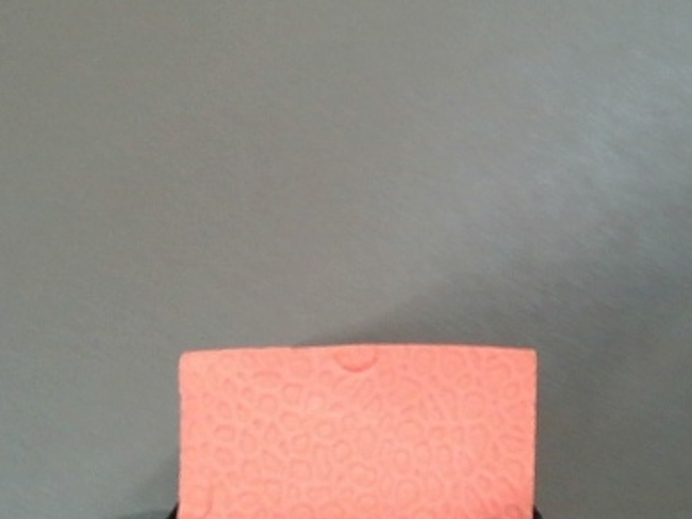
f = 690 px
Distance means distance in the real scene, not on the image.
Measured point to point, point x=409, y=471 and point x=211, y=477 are 32 mm apart.
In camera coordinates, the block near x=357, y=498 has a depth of 113 mm.
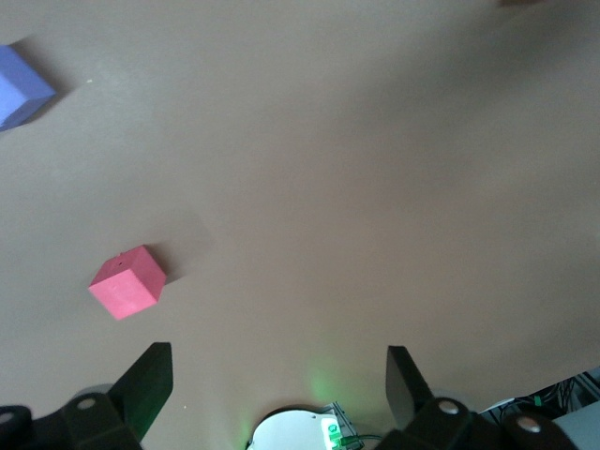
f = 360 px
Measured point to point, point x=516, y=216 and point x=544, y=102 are 165 mm apart.
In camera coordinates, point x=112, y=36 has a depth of 382 mm.
